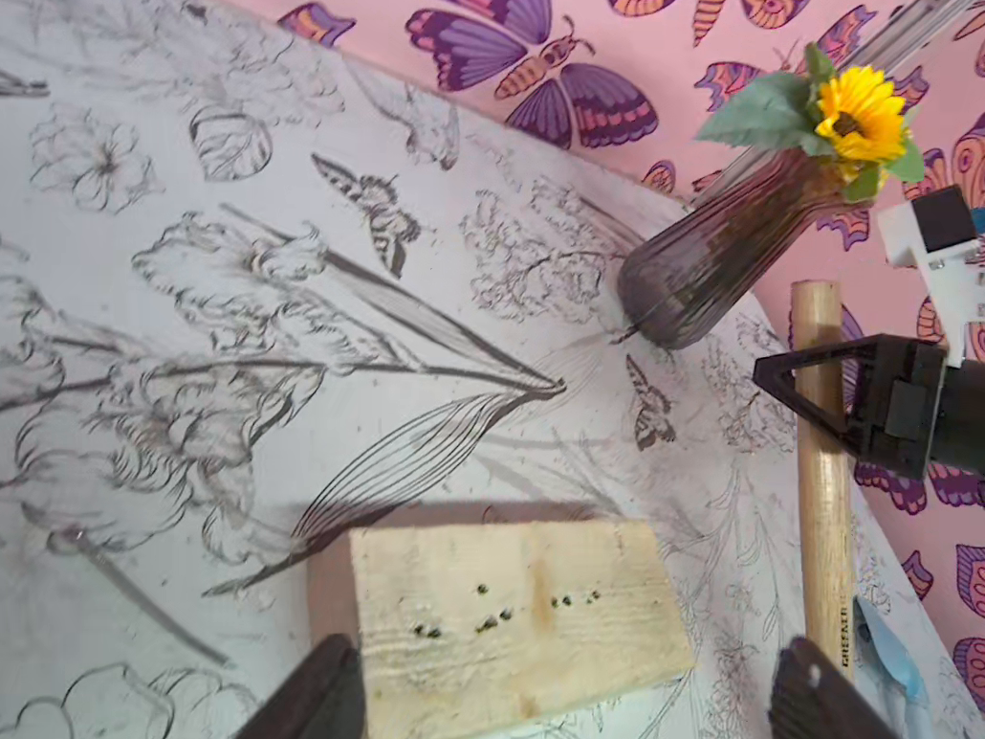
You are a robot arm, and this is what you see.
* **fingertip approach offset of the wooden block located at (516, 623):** 5.5 inches
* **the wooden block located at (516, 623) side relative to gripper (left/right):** left
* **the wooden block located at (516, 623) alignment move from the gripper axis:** 1.0 inches to the left and 6.6 inches down
